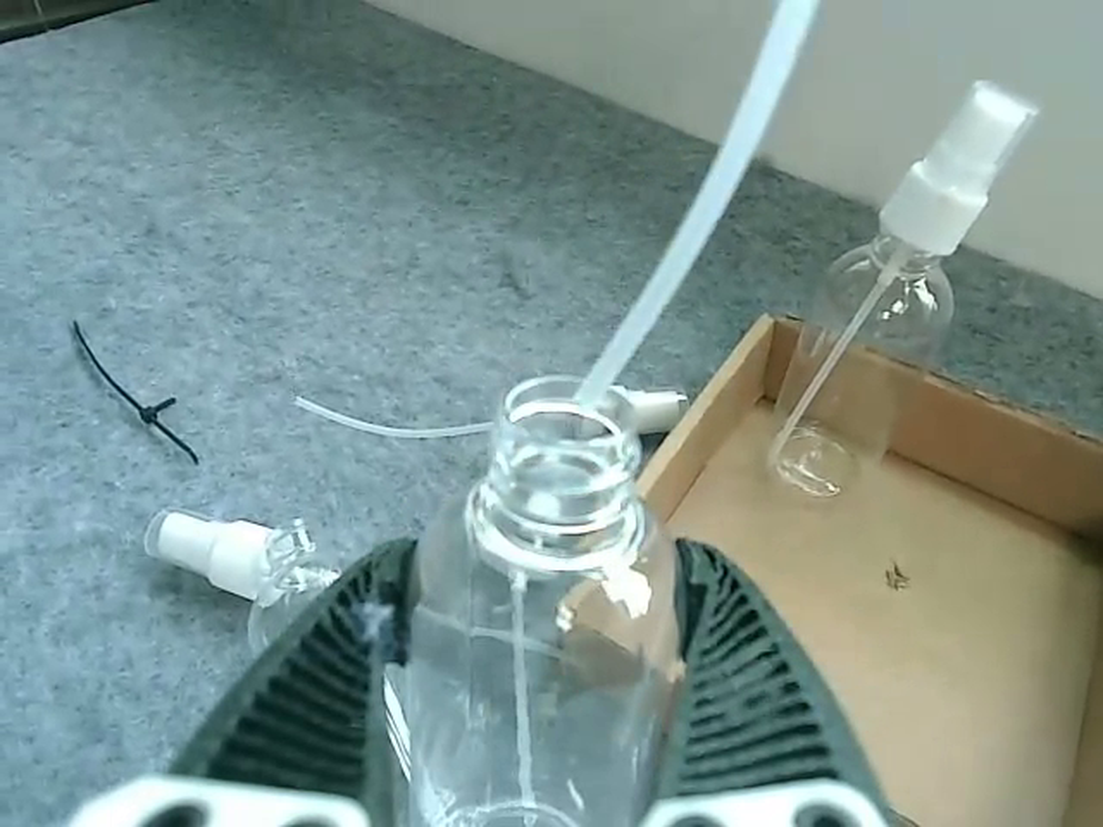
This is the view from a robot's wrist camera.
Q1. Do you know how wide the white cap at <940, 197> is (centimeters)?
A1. It measures about 1.8cm.

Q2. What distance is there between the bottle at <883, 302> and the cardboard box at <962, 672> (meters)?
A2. Best guess: 0.120m.

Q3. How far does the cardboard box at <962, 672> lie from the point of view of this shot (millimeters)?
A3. Approximately 248mm.

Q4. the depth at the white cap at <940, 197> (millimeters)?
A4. I'd estimate 209mm.

